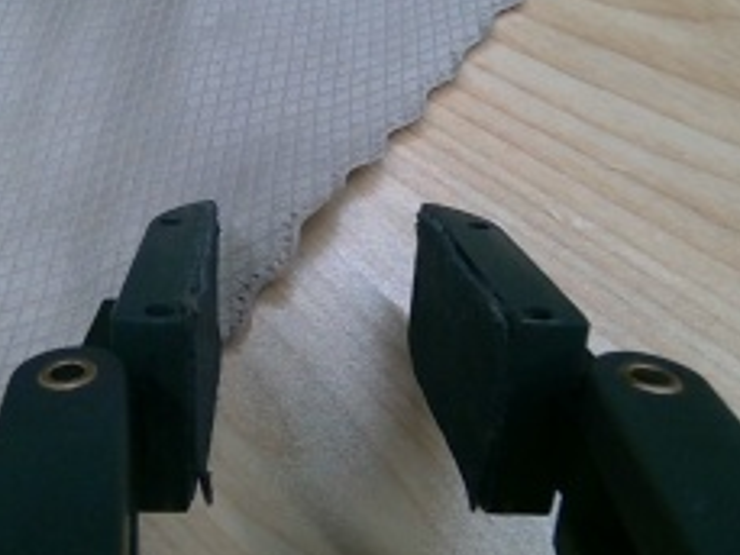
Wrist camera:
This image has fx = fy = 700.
Question: Which is farther from the spot the photo was taken from, the spot at (221, 450) or the spot at (159, 456)?
Options: the spot at (159, 456) | the spot at (221, 450)
Answer: the spot at (221, 450)

Question: Which is farther from the spot the photo was taken from, the spot at (460, 456) or the spot at (573, 37)?
Options: the spot at (460, 456) | the spot at (573, 37)
Answer: the spot at (573, 37)

Question: Which is farther from the spot the photo was taken from, the spot at (344, 375) or the spot at (256, 98)?
Options: the spot at (344, 375) | the spot at (256, 98)
Answer: the spot at (256, 98)

Question: What's the distance between the spot at (573, 37) and the spot at (221, 450)?
Options: 170 mm | 109 mm | 266 mm
Answer: 109 mm

Question: How far away does the spot at (101, 33) sit from the point where this was shot?
Options: 85 mm | 34 mm | 53 mm | 135 mm
Answer: 135 mm

Question: What is the direct line distance between the spot at (159, 456) and the spot at (101, 33)?
Options: 99 mm | 157 mm
Answer: 99 mm

